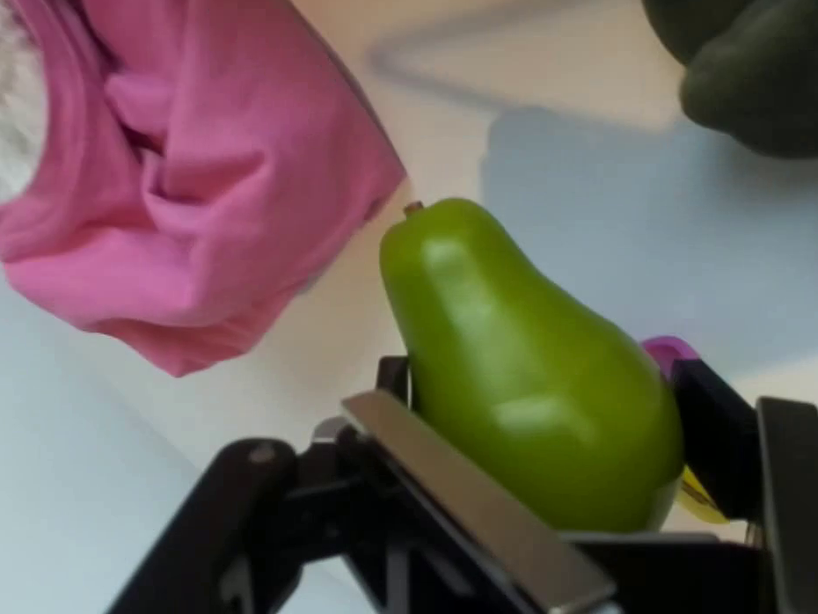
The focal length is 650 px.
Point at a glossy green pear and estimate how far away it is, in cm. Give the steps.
Pixel: (490, 315)
Edges: (380, 249), (670, 503)
Size in pixels = √((670 - 380)² + (503 - 249)²) = 386 px
Physical size ≈ 8.9 cm
Depth = focal length × physical size / size in pixels = 650 × 8.9 / 386 = 15.0 cm
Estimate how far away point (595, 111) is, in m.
0.216
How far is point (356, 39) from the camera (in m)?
0.249
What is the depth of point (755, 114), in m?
0.165
